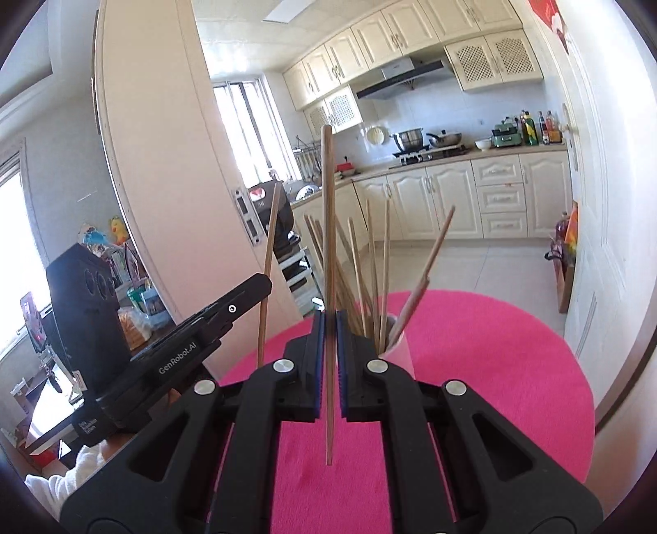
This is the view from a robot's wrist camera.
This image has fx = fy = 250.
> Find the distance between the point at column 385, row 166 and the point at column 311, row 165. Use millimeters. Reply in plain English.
As the crow flies, the point at column 385, row 166 to the point at column 311, row 165 is 890 millimeters.
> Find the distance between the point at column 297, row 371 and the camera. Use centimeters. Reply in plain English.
The point at column 297, row 371 is at a depth of 7.4 centimeters.
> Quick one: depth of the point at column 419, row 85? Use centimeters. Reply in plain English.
Seen from the camera, the point at column 419, row 85 lies at a depth of 190.2 centimeters.
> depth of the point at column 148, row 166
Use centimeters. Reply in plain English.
The camera is separated from the point at column 148, row 166 by 39.1 centimeters.
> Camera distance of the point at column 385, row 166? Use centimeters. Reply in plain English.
The distance between the lens and the point at column 385, row 166 is 244.6 centimeters.
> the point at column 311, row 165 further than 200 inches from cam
nope
